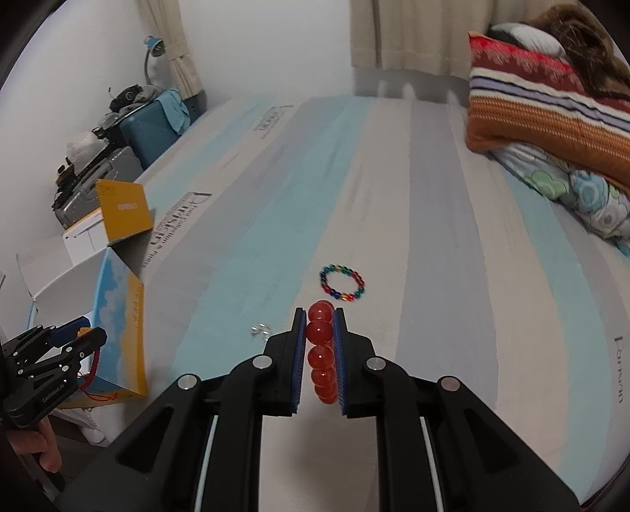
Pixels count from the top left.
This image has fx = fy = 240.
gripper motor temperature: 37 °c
**Question:** whats closer to the camera the point at [128, 327] or the point at [306, 84]
Format: JSON
**Answer:** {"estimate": "point at [128, 327]"}

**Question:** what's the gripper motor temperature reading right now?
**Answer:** 37 °c

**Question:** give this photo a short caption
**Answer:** gripper holding red beads over a striped bed

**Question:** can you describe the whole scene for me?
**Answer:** a black two-jaw gripper holds some round red beads over a bed covered in a blue, grey and cream striped sheet. a multicolored bracelet and a small silvery item lie on the sheet, and an open blue and yellow box sits at the left. there are suitcases behind the box, a striped pillow and other bedding at the upper right, and beige curtains at the back.

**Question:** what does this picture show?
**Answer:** a gripper is holding a string of shiny red beads above a bed with a striped sheet, with a colorful bead bracelet lying nearby.

